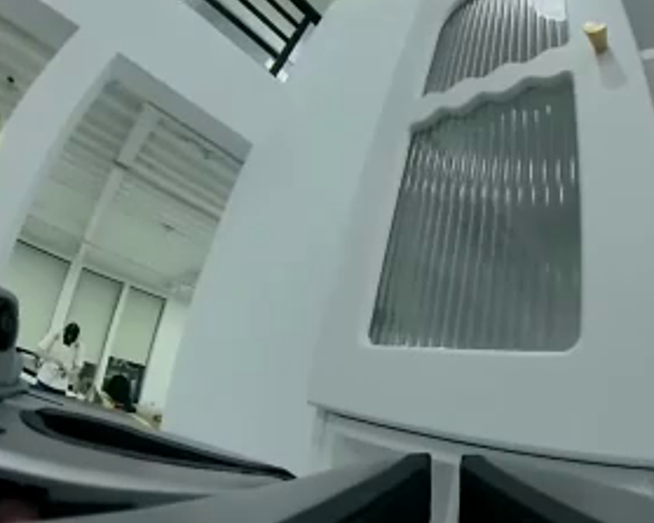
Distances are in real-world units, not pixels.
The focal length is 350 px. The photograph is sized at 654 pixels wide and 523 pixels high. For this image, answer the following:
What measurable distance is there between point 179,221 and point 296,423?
320.5 centimetres

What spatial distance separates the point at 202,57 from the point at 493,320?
1985 mm

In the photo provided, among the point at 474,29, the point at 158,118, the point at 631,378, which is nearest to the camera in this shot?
the point at 631,378

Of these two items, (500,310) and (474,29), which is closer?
(500,310)

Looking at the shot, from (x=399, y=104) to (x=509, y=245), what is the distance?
10.22 inches

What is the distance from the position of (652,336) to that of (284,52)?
2.617m

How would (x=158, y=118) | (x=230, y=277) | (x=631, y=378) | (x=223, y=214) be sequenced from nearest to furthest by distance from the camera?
(x=631, y=378)
(x=230, y=277)
(x=223, y=214)
(x=158, y=118)

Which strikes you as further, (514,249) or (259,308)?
(259,308)

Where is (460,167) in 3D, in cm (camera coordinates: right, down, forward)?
(11.8, -8.9, 30.6)

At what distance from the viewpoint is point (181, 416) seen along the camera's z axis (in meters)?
1.290

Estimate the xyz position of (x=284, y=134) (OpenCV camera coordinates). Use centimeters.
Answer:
(-20.1, -55.3, 159.8)

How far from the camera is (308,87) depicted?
66.32 inches

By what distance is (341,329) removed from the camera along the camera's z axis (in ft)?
1.086

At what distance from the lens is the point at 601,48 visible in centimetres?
21.7

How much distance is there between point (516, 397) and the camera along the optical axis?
0.181 meters

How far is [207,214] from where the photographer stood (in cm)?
327.0

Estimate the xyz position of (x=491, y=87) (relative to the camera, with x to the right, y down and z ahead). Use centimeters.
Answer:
(14.9, -17.5, 30.4)

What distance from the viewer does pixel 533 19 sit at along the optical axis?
308mm

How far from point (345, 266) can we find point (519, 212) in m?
0.178

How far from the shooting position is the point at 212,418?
42.53 inches

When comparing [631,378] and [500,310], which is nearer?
[631,378]

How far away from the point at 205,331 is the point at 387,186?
3.887ft

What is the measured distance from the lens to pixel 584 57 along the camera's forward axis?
232 millimetres
